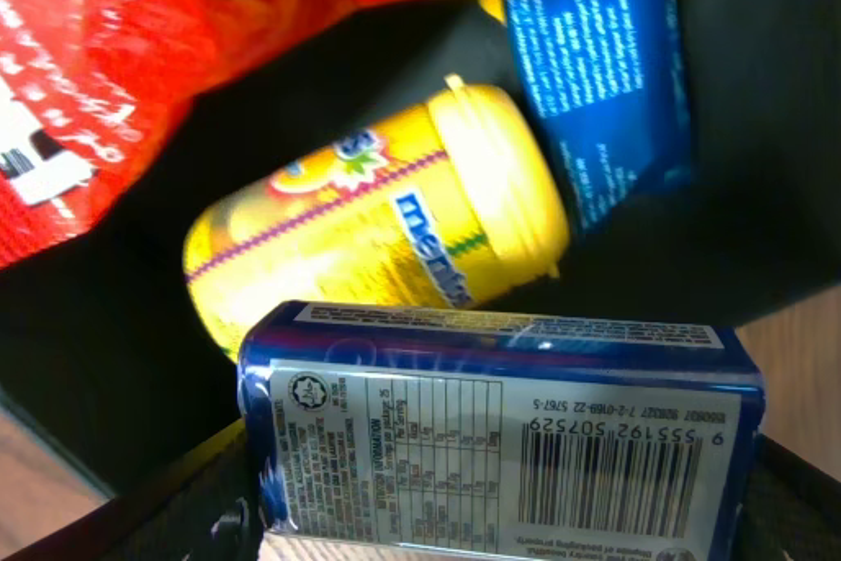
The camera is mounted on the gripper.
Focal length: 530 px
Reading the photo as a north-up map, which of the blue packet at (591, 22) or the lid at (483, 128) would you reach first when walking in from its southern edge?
The lid.
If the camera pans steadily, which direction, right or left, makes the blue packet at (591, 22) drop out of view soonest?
Left.
